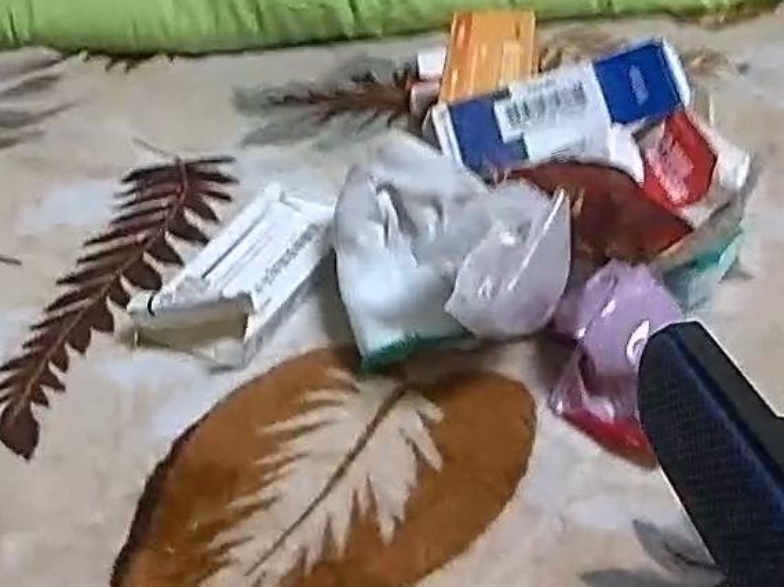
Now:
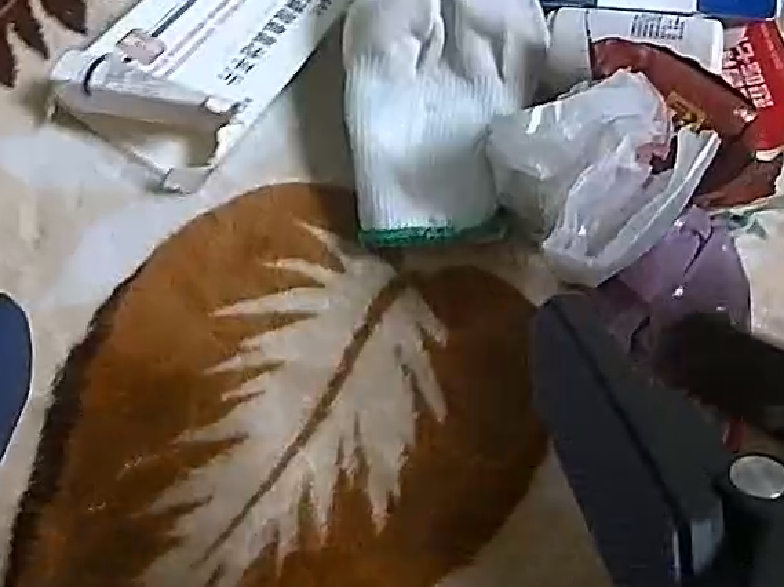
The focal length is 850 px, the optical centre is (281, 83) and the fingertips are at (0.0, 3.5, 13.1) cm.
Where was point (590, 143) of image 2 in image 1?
[476, 235]
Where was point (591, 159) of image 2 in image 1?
[475, 245]
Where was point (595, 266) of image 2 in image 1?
[497, 319]
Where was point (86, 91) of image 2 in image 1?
[150, 313]
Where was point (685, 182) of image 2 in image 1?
[543, 236]
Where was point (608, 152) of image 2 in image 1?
[487, 236]
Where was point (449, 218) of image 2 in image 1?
[419, 332]
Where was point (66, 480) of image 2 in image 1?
[152, 535]
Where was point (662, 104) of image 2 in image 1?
[532, 195]
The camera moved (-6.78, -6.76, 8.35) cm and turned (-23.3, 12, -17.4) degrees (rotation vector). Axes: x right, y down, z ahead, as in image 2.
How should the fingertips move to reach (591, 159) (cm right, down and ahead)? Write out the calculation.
Match in image 1: (475, 245)
Lens distortion: large, but it mostly cancels out here
Corrected for the turn = (475, 245) rotated by (23.3, -12, 17.4) degrees = (290, -78)
Disparity in x = 290 - 591 = -301 px
Pixels from centre = 290 - 281 = 9 px
Depth = (focal length * move right - pixels from centre * move ahead) / disparity = (850 * (-6.78) - 9 * 8.35) / (-301) = (-5763 - 75.15) / (-301) = -5838.15 / (-301) = 19.4 cm
Right of the camera ~ 7.4 cm
Down from the camera ~ 1.8 cm
Offset = (right, down, depth) - fingertips = (7.4, 1.8, 19.4) - (0.0, 3.5, 13.1) = (7.4, -1.7, 6.3) cm
If I closed now, would that point be between the fingertips? no
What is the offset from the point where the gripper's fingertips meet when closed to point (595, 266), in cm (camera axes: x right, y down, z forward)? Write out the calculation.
Match in image 1: (497, 319)
Lens distortion: large, but it mostly cancels out here
Corrected for the turn = (497, 319) rotated by (23.3, -12, 17.4) degrees = (286, -7)
Disparity in x = 286 - 595 = -309 px
Pixels from centre = 286 - 281 = 5 px
Depth = (focal length * move right - pixels from centre * move ahead) / disparity = (850 * (-6.78) - 5 * 8.35) / (-309) = (-5763 - 41.75) / (-309) = -5804.75 / (-309) = 18.8 cm
Right of the camera ~ 7.4 cm
Down from the camera ~ 4.3 cm
Offset = (right, down, depth) - fingertips = (7.4, 4.3, 18.8) - (0.0, 3.5, 13.1) = (7.4, 0.8, 5.7) cm
If I closed now, would that point be between the fingertips? no
